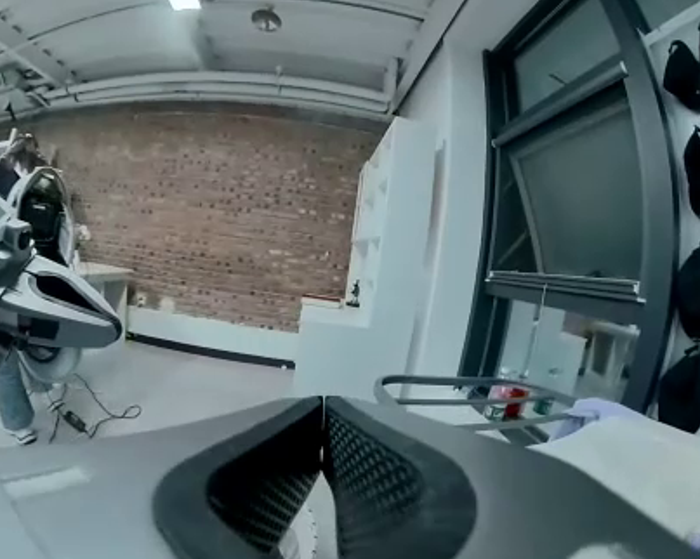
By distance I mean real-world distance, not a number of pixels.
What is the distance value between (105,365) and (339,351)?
6.334 feet

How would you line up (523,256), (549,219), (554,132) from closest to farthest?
(554,132)
(549,219)
(523,256)

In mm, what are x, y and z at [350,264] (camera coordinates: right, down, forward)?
(1, -135, 2390)

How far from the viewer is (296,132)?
7.320 ft

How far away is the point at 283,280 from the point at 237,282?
0.432 m

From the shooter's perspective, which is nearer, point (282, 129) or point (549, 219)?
point (549, 219)

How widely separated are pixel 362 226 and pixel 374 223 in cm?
36.6

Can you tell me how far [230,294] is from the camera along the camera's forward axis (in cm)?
224.7

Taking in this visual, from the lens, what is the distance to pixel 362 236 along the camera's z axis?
1856mm

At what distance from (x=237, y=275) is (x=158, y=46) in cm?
227.1

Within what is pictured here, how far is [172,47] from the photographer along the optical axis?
152.5 centimetres

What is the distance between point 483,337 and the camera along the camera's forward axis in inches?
54.94

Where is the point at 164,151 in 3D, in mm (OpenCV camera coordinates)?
(-1790, -1235, 2027)

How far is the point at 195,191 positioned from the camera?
2.123 metres

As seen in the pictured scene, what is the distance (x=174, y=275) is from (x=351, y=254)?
1.669 meters

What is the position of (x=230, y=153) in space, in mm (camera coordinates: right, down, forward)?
(-1106, -1174, 2146)

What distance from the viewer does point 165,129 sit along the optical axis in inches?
78.89

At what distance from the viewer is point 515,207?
1.321 m

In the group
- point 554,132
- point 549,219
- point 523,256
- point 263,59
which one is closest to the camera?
point 554,132

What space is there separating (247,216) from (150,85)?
1617 millimetres

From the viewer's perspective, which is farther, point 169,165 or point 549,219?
point 169,165

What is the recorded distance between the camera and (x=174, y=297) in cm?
216.6
